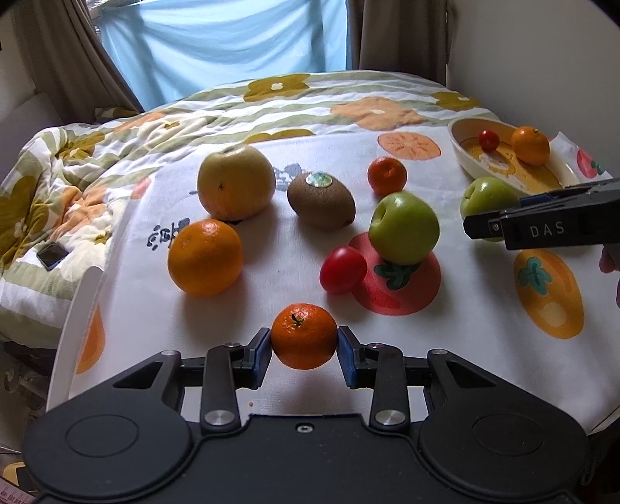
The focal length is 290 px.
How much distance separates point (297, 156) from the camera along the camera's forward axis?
0.329m

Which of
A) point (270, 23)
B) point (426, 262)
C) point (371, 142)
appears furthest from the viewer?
point (270, 23)

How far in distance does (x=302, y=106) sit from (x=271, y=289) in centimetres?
85.5

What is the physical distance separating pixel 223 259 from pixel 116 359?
120 millimetres

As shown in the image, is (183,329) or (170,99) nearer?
(183,329)

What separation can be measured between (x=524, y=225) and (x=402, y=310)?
0.338ft

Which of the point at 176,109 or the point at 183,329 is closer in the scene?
the point at 183,329

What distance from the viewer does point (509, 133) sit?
1.045 ft

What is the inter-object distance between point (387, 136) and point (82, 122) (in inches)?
68.01

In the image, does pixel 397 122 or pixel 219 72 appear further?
pixel 219 72

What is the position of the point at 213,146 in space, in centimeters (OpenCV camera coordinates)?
(-26.8, -35.7, 76.2)

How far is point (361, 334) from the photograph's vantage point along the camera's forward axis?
0.187 metres

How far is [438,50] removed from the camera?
1.058m

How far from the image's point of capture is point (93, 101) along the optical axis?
1.104 meters

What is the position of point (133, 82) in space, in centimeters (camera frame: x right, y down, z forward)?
(-96.0, -103.9, 115.0)

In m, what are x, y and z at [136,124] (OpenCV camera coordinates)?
(-0.666, -0.572, 0.897)

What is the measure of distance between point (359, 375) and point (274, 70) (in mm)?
1643

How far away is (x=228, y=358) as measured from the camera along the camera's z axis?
9.7cm

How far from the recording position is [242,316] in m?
0.202

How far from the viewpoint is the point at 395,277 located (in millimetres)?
212

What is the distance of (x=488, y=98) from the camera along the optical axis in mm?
936

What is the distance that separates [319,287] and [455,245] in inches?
4.94

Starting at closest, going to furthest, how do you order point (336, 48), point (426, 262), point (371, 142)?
point (426, 262), point (371, 142), point (336, 48)
